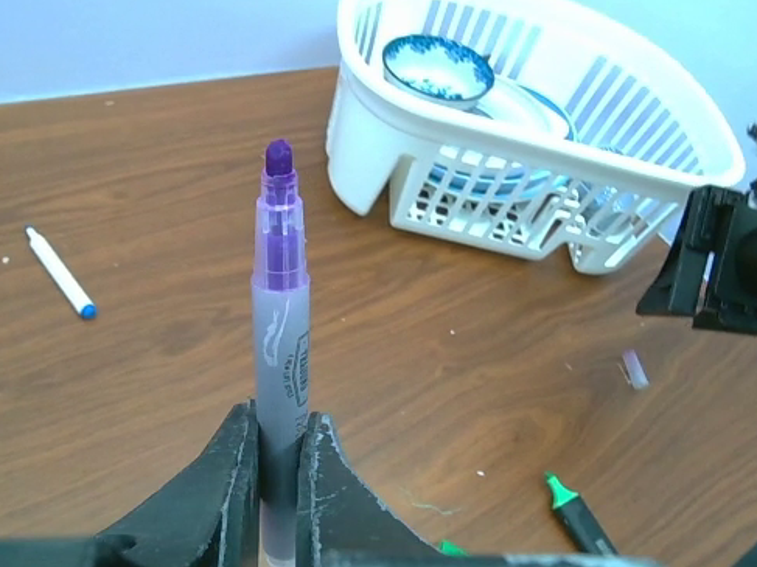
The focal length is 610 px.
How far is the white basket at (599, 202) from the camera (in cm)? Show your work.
Real span ~ 38.1 cm
Edges: (339, 76), (743, 171)
Span in the image = sqrt((743 - 339)**2 + (171 - 76)**2) = 415 px
Depth = focal length * real span / span in the image = 610 * 38.1 / 415 = 56.0 cm
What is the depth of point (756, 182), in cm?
44.6
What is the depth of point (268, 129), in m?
0.687
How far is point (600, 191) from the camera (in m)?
0.561
